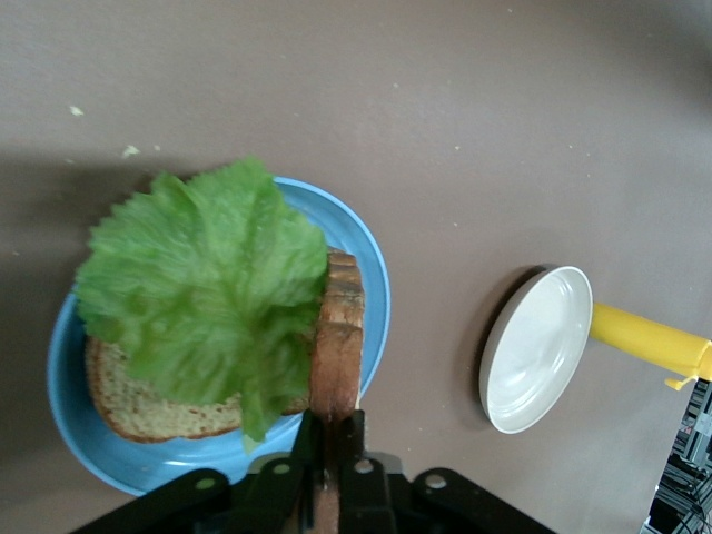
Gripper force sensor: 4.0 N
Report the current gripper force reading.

4.0 N

Please tell me the depth of the lettuce at (265, 378) as seen from the camera. Give it in centimeters. Just the number.

24.6

For the log: distance between the point at (157, 35) and the lettuce at (265, 378) in centimeters? Just the number.

18.4

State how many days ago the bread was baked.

I can't tell from the photo when the bread was baked.

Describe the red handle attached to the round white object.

The handle is yellow, not red.

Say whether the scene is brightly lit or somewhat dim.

Somewhat dim

